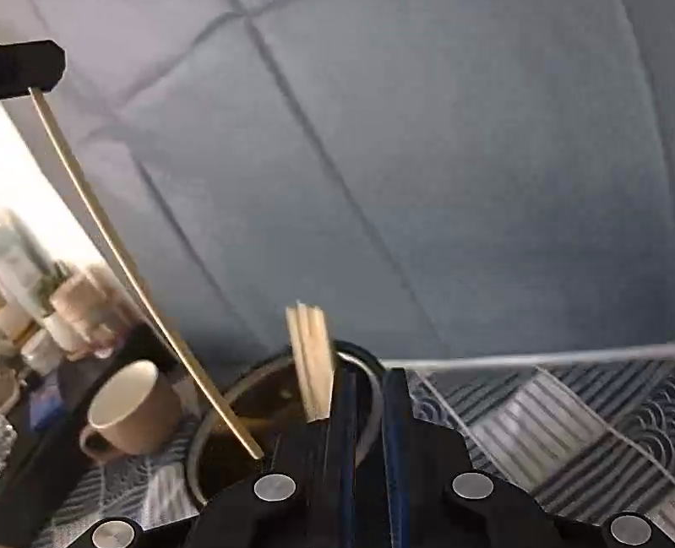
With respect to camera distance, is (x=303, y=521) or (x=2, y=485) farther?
(x=2, y=485)

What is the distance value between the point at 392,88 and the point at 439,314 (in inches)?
7.27

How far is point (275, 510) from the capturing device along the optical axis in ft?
0.24

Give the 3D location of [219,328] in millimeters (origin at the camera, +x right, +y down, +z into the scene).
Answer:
(-131, 60, 564)

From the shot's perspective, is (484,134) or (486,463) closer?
(484,134)

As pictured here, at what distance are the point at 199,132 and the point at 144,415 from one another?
29.6 centimetres

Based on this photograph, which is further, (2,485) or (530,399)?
(2,485)

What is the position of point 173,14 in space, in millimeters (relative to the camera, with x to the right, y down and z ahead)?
(-115, -179, 316)

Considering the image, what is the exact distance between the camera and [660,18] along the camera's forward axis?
0.19 m

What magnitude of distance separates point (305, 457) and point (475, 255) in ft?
0.91

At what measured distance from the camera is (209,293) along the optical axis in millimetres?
522

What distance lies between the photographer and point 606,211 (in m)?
0.28

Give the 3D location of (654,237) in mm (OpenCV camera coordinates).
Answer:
(192, -21, 273)

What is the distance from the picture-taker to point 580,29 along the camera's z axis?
218mm

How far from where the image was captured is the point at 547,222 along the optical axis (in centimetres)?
30.2

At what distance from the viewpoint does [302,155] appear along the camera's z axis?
13.82 inches

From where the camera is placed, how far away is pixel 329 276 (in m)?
0.42

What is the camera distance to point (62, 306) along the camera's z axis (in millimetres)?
593

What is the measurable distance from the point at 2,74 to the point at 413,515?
19.2cm

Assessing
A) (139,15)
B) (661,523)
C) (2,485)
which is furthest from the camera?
(2,485)

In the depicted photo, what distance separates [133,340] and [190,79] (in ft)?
1.30

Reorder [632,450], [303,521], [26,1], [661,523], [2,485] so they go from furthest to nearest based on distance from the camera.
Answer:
[2,485] > [26,1] > [632,450] > [661,523] > [303,521]

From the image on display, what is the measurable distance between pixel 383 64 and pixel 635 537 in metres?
0.27
